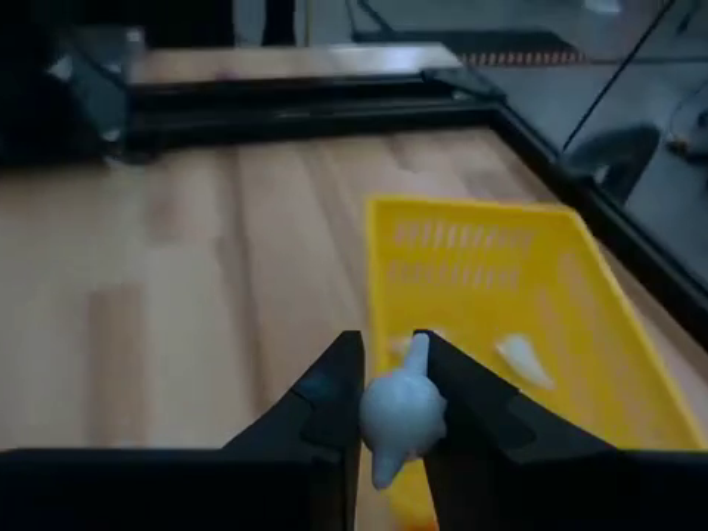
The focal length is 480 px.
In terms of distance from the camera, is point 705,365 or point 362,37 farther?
point 362,37

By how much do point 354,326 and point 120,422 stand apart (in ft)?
0.398

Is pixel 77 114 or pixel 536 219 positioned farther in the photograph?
pixel 77 114

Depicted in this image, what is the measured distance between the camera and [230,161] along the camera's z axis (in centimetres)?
35.0

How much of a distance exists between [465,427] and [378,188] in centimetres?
29.0

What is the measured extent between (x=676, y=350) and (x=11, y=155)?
42.3 cm

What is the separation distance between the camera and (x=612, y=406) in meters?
0.206

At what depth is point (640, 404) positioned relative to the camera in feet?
0.627

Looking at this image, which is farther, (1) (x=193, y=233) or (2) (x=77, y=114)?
(2) (x=77, y=114)

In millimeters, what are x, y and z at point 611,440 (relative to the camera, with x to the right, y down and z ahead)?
(108, 73, 202)

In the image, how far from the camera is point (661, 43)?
3.198 metres

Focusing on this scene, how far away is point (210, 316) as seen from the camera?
0.251 m

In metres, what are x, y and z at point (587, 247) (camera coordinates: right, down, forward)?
(0.115, -0.009, 0.238)

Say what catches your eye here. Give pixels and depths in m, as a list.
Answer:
- white ghost trinket (396, 413): 0.077 m

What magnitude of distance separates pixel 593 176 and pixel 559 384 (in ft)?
0.609

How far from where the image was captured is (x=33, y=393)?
209 mm

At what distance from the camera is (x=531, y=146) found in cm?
38.5

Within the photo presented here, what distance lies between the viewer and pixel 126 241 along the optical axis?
0.281 m
